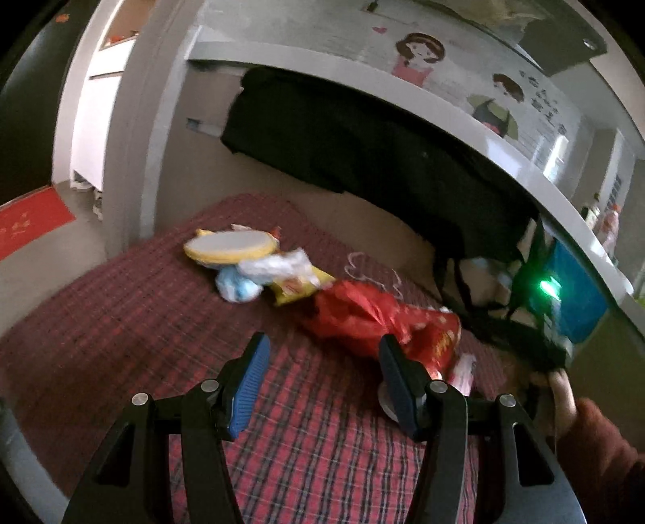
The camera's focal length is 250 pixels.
<question>Would the surface at (115, 333) be more than 2 in from the camera in this shot? (Y/N)</question>
<answer>Y.</answer>
<question>Which is nearest the camera out of the surface at (155, 181) and the surface at (353, 200)? Tell me briefly.</question>
<answer>the surface at (353, 200)</answer>
<question>I'm checking: the surface at (462, 186) further than 35 in from the camera? (Y/N)</question>
<answer>N.</answer>
